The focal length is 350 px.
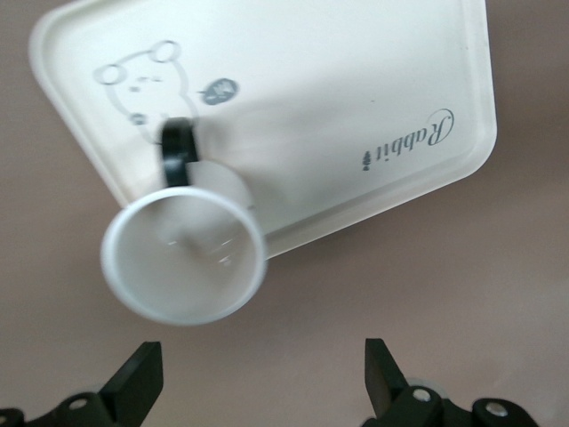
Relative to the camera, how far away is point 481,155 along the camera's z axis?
0.303m

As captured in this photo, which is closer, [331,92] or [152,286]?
[152,286]

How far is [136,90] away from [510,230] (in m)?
0.366

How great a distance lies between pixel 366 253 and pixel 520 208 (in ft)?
0.529

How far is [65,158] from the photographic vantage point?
0.256m

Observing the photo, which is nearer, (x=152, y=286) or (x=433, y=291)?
(x=152, y=286)

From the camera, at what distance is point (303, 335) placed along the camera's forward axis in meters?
0.359

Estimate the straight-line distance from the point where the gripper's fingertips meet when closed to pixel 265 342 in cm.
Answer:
20.1

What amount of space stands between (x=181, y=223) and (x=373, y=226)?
17.2 centimetres

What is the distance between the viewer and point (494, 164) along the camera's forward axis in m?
0.314

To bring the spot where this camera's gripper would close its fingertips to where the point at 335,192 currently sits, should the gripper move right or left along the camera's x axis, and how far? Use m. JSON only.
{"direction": "right", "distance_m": 0.052}

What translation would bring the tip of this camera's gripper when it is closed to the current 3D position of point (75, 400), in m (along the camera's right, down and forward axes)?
(-0.054, -0.007, -0.061)

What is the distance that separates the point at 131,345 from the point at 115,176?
0.170 m

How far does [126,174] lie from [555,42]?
359 mm

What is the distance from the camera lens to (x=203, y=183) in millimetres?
207

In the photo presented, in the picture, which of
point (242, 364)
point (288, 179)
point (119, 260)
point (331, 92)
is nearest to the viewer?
point (119, 260)

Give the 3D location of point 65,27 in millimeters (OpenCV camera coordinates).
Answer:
(-144, -123, 222)

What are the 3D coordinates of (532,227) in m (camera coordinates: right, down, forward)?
(0.252, 0.010, 0.350)

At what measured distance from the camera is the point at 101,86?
0.239 meters

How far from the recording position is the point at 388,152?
294mm

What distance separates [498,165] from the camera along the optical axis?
1.033 feet

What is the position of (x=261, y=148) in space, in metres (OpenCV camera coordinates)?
(-0.020, -0.055, 0.274)

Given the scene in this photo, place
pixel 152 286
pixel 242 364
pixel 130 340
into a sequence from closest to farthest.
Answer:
1. pixel 152 286
2. pixel 130 340
3. pixel 242 364

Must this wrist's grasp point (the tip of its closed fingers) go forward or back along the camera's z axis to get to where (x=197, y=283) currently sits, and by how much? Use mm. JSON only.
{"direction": "forward", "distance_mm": 95}

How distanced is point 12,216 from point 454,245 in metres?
0.391

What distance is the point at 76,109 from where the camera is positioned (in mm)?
242

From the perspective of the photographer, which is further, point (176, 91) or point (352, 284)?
point (352, 284)
